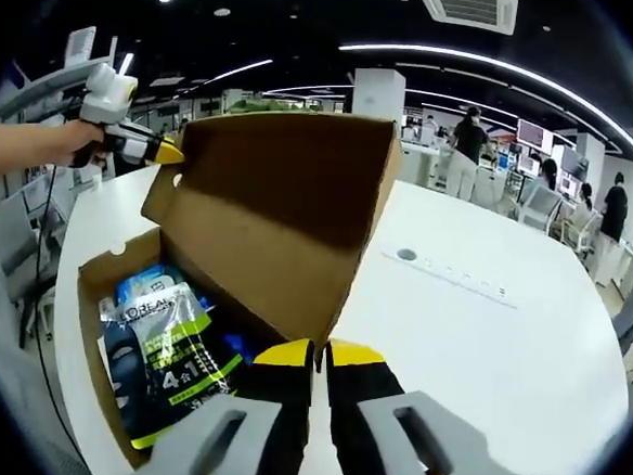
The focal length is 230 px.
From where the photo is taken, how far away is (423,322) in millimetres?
271

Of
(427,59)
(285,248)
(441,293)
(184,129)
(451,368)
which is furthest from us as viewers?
(427,59)

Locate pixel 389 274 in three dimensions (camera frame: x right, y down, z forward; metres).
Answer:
(0.121, 0.062, 0.362)

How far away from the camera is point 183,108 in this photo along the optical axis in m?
4.965

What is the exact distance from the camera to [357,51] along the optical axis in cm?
354.7

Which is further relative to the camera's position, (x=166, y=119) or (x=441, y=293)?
(x=166, y=119)

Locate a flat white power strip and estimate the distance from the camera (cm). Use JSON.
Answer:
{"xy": [449, 271], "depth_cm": 37.3}

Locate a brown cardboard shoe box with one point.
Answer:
(92, 309)

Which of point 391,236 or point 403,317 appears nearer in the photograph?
point 403,317

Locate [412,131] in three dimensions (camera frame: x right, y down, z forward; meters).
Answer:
(2.269, -2.520, 4.679)

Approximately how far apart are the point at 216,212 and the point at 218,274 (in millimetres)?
68

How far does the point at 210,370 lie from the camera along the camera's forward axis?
0.141 m

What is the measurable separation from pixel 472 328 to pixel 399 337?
121mm

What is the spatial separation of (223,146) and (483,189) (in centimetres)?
285.4

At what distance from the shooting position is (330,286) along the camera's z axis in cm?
14.6

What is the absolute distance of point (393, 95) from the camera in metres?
4.460

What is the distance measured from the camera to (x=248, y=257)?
7.34 inches

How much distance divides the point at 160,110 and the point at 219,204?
7.026m

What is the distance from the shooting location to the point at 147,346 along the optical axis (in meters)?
0.142
